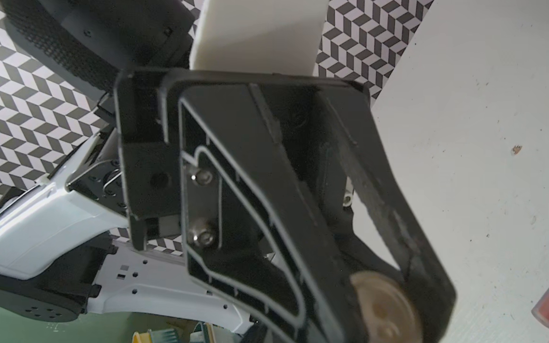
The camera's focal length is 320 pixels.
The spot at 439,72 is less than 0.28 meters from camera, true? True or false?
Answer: False.
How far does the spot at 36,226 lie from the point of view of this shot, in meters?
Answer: About 0.286 meters.
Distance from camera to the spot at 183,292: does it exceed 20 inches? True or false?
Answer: False.
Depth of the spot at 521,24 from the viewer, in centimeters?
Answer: About 34.4 centimeters.
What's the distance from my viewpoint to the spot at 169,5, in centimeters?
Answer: About 17.8 centimeters.
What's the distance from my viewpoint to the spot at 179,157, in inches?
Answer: About 4.7 inches.
